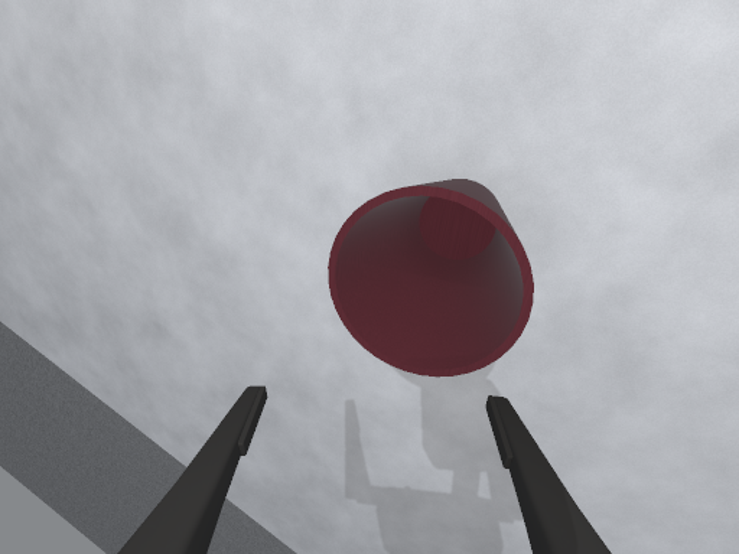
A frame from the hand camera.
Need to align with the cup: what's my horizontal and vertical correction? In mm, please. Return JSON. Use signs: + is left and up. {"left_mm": -28, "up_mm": 7}
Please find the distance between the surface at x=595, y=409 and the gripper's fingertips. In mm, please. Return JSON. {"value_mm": 167}
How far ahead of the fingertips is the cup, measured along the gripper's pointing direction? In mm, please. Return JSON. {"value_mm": 73}
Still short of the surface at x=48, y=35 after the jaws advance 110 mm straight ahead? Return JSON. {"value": true}
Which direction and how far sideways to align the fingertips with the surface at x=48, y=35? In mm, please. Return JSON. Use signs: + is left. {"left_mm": 239}
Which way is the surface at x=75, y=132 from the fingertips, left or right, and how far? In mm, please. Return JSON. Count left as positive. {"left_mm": 240}
